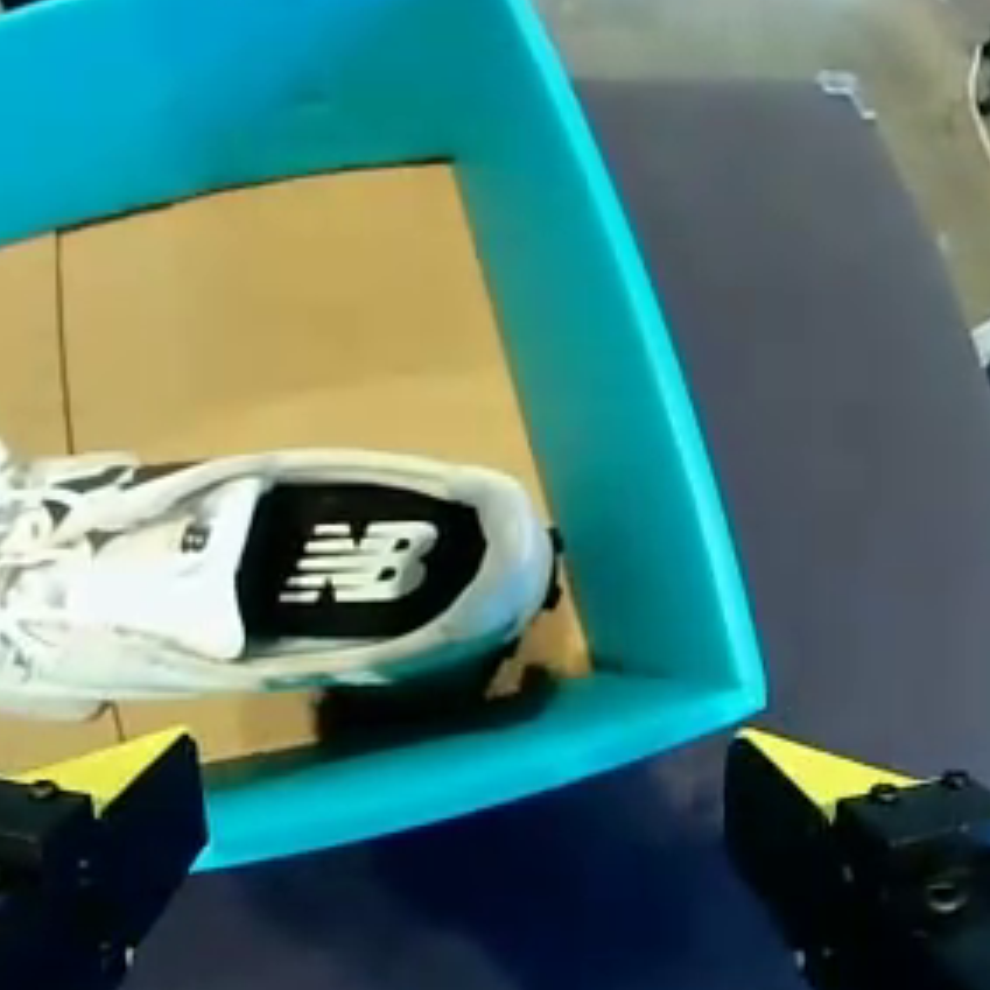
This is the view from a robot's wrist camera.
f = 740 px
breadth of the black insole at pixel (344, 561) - 4 centimetres
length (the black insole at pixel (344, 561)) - 7 centimetres
